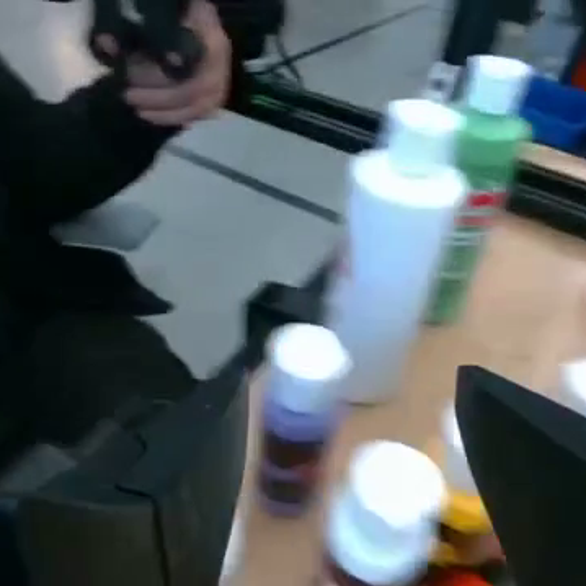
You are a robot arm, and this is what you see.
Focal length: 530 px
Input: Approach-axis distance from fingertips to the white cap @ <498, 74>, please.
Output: 0.194 meters
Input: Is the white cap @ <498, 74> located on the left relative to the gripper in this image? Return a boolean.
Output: false
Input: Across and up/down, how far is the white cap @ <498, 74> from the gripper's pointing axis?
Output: right 0.090 meters, up 0.068 meters
